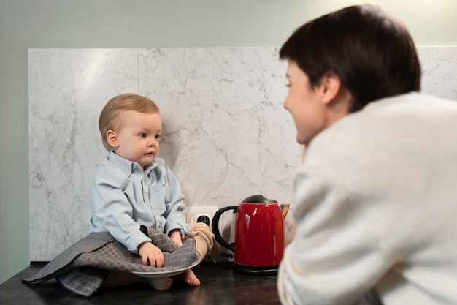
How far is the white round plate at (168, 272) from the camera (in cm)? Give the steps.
Edge pixels: (137, 275), (201, 258)
Actual size ≈ 17.5 cm
Size in the image = √((201 − 137)² + (275 − 258)²) = 66 px
Focal length ≈ 520 px
Distance = focal length × actual size ÷ size in the image = 520 × 17.5 ÷ 66 = 137.9 cm
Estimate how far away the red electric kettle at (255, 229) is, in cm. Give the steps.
Edge pixels: (254, 194), (254, 274)
Actual size ≈ 24.0 cm
Size in the image = 274 − 194 = 80 px
Distance = focal length × actual size ÷ size in the image = 520 × 24.0 ÷ 80 = 156.0 cm
